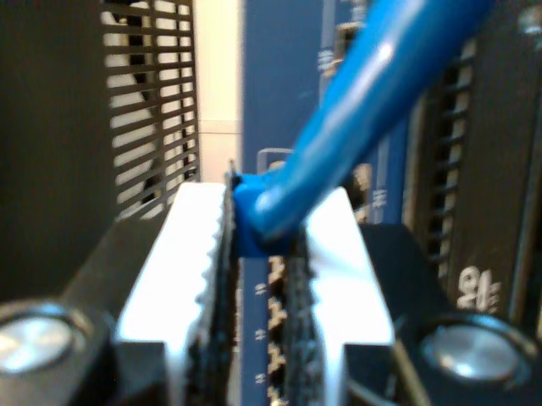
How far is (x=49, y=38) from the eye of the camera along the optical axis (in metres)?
0.304

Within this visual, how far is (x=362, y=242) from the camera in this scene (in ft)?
0.286

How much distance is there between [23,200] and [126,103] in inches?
4.77

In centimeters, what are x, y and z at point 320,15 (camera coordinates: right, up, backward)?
(1.1, 4.6, -12.9)

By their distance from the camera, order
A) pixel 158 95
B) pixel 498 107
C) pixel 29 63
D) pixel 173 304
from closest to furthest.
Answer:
pixel 173 304 < pixel 498 107 < pixel 29 63 < pixel 158 95

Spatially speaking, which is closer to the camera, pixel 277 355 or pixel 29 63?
pixel 277 355

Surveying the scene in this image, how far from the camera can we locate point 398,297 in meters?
0.073

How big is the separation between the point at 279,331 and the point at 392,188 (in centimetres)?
5.7

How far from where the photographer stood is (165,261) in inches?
3.17

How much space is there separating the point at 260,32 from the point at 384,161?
0.046 m

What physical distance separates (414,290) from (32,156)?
281 millimetres

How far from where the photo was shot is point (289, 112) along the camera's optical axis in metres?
0.136

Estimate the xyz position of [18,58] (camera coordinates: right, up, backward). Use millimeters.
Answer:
(-142, 78, -284)

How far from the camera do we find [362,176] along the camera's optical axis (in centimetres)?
13.7

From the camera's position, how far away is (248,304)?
15.5 centimetres

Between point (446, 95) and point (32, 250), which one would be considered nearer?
point (446, 95)

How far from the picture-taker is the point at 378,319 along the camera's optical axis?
0.224 feet

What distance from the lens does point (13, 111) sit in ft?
0.938

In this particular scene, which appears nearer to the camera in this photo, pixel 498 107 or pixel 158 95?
pixel 498 107

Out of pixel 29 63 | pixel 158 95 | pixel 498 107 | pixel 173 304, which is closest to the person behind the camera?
pixel 173 304

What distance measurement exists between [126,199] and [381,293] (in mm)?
352

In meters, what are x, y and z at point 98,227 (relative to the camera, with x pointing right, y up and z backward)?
(-0.126, -0.018, -0.367)

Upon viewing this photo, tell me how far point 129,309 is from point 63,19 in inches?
11.62
